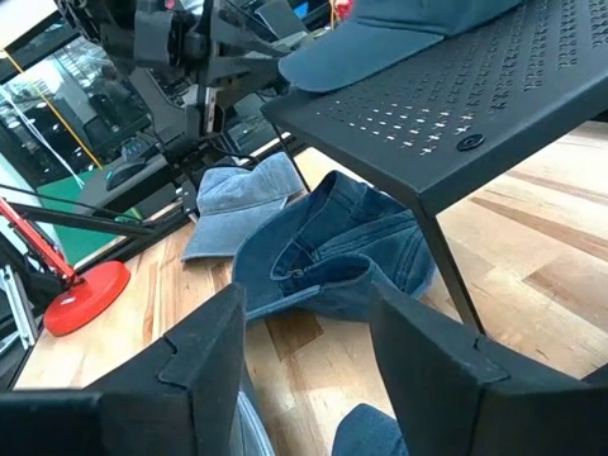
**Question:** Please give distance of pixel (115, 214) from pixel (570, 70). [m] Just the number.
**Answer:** 1.068

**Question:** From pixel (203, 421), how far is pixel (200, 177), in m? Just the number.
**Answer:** 0.683

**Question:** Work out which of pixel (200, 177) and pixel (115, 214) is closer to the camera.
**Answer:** pixel (200, 177)

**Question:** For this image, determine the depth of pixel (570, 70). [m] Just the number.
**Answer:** 0.165

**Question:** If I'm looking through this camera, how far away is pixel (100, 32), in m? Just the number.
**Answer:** 0.409

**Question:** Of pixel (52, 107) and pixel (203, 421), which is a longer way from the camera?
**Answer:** pixel (52, 107)

